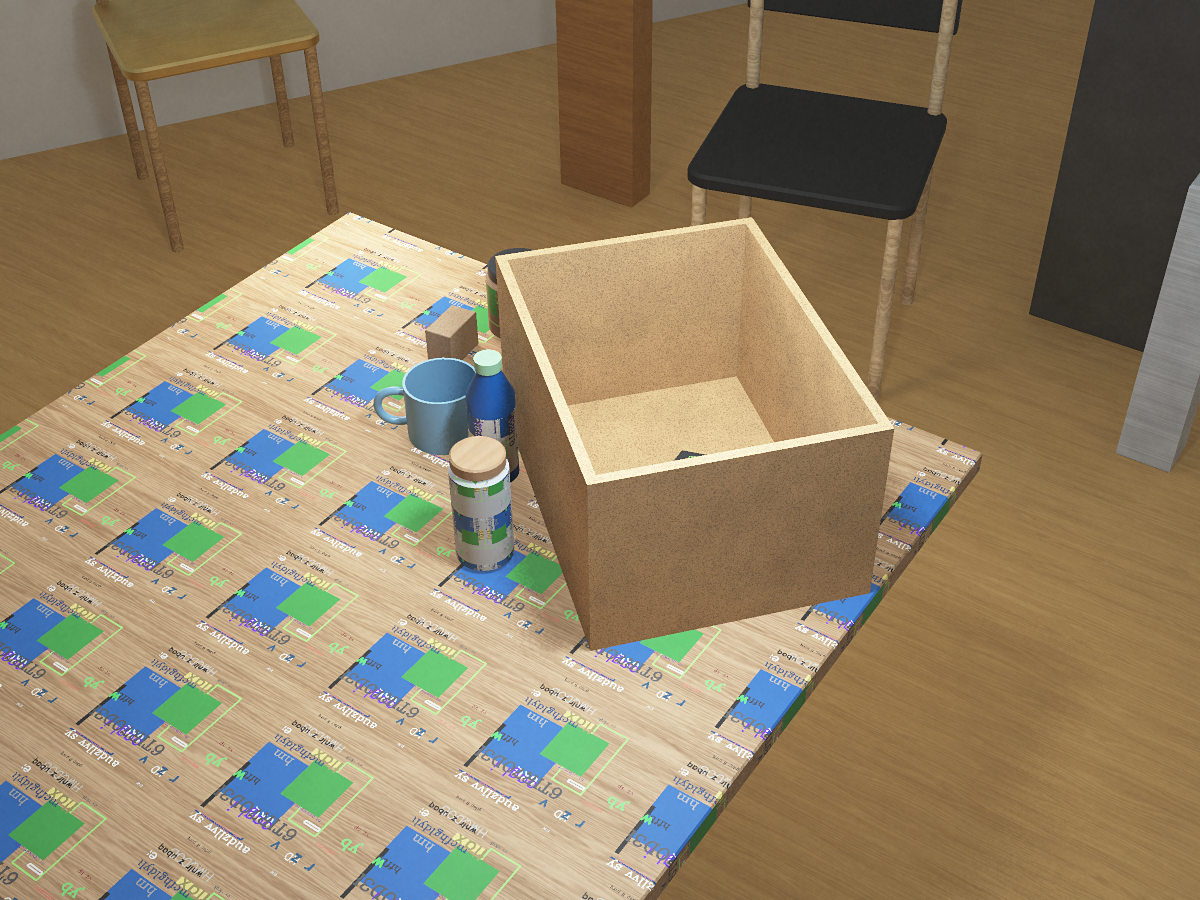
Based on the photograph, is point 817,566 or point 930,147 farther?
point 930,147

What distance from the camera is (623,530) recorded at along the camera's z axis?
1.393 m

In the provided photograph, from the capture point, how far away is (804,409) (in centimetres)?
160.7

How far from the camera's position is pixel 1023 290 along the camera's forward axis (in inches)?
131.14

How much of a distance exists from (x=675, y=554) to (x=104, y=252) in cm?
246.8

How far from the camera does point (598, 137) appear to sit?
3.559 meters

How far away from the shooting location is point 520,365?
1.604 metres

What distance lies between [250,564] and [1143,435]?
188.3 cm

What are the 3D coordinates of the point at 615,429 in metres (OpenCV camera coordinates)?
(0.018, -0.024, 1.752)

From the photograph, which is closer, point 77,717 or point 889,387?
point 77,717

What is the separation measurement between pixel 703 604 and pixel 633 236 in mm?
441

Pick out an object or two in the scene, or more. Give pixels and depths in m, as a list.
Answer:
- mug [432, 418]: 1.689 m
- box [452, 334]: 1.823 m

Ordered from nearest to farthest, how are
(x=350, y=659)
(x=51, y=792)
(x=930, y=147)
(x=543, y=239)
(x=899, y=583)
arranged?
(x=51, y=792), (x=350, y=659), (x=899, y=583), (x=930, y=147), (x=543, y=239)

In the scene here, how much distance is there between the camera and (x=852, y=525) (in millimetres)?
1472

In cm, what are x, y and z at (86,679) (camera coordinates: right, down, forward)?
(-50.6, 22.6, 146.3)

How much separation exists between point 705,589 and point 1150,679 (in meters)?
1.283

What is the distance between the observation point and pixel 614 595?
1.445m

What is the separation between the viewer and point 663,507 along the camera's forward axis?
1.388 m
